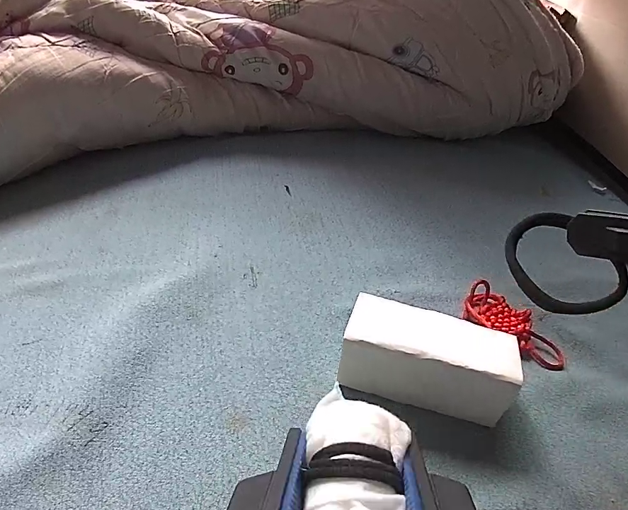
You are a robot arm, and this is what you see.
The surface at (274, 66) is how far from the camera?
Estimated at 400 mm.
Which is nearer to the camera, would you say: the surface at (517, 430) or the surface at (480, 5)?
The surface at (517, 430) is the nearer one.
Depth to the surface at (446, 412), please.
I'd estimate 187 mm.
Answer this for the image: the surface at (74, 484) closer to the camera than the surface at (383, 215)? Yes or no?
Yes.
